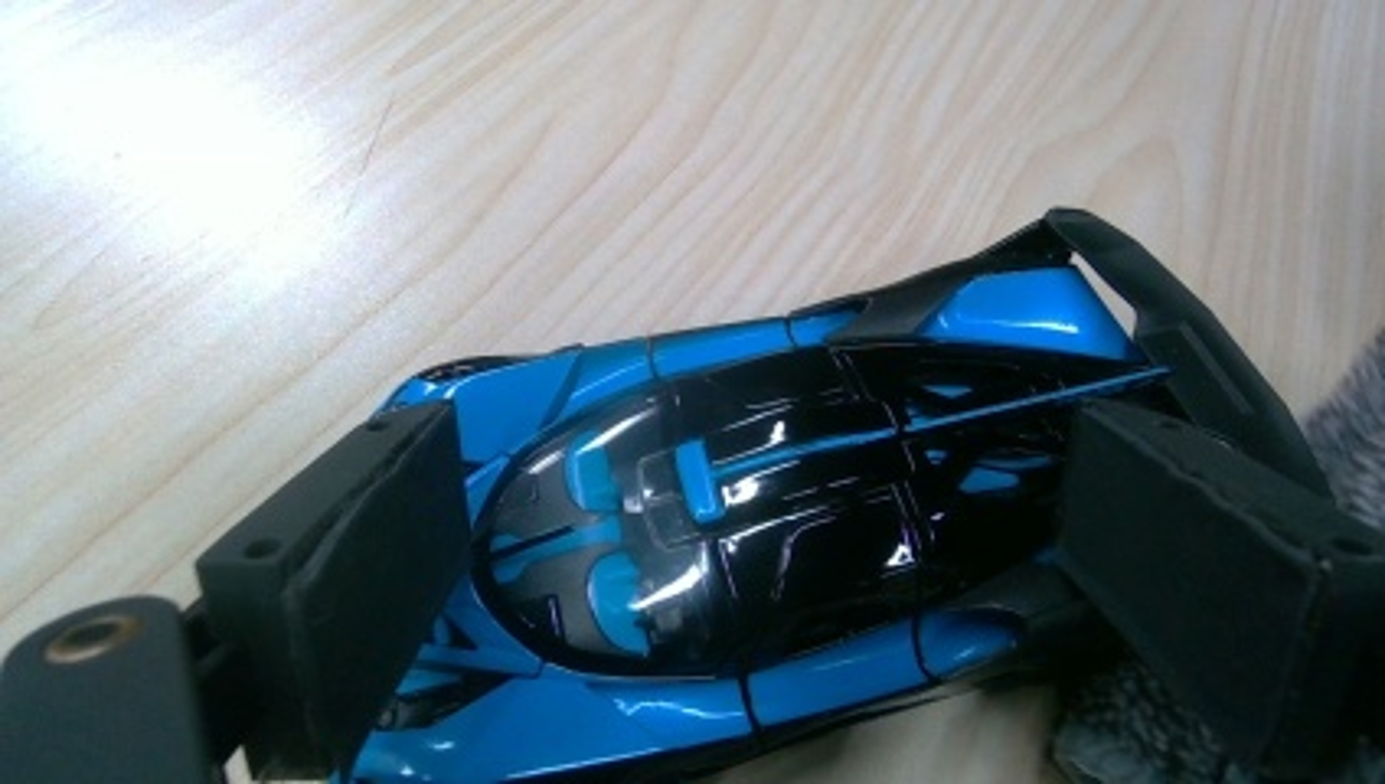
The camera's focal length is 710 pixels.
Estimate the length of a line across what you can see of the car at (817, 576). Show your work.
Physical span ≈ 6.3 cm
Opposite edges: (753, 321), (853, 716)
Apparent span = √((853 - 753)² + (716 - 321)²) = 407 px
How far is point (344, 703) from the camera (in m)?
0.06
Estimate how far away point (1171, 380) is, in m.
0.11
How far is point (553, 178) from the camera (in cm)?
17.1
